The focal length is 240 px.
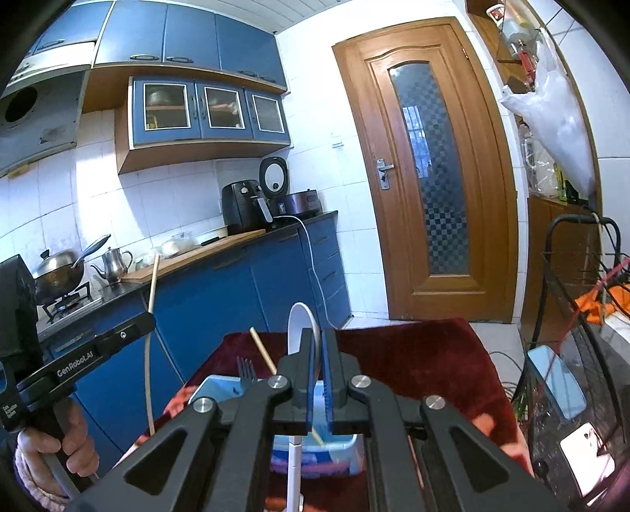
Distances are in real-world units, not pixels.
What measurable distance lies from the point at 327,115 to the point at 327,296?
1.167m

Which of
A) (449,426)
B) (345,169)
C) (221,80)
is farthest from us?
(345,169)

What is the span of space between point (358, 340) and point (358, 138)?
1.229m

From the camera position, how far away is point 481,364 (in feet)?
0.981

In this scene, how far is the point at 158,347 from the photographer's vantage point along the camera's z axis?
641 mm

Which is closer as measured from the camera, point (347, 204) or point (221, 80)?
point (221, 80)

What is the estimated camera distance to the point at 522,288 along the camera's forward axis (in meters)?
1.024

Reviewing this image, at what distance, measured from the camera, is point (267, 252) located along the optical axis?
3.524ft

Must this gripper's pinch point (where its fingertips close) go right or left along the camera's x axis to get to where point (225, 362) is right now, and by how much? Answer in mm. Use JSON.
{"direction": "left", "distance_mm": 201}

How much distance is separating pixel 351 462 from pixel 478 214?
1324 millimetres

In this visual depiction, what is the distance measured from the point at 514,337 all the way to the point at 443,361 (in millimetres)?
1185

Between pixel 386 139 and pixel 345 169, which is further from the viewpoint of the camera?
pixel 345 169

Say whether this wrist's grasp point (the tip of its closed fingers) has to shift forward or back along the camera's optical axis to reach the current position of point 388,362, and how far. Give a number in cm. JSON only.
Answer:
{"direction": "forward", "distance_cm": 25.8}

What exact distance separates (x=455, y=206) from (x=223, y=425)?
139.9cm

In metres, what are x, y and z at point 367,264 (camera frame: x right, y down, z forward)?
(0.338, -0.063, 1.568)

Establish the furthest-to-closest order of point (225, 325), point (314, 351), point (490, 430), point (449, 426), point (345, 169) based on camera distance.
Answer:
1. point (345, 169)
2. point (225, 325)
3. point (490, 430)
4. point (314, 351)
5. point (449, 426)

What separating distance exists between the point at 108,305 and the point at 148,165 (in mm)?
830

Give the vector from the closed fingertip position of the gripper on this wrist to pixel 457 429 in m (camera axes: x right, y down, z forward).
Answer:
(0.041, 0.010, -0.078)

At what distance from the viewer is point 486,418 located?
212 mm

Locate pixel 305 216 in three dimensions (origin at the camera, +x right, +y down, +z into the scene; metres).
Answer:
(-0.063, -0.345, 1.421)

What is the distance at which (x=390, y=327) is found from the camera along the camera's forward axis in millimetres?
490

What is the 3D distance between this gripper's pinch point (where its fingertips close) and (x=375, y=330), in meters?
0.392

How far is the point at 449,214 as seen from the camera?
1165mm

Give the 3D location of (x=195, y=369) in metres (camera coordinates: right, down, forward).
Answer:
(-0.435, 0.348, 0.752)

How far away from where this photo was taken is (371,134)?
47.49 inches

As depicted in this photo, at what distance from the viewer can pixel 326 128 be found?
1348 mm

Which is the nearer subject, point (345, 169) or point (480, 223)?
point (480, 223)
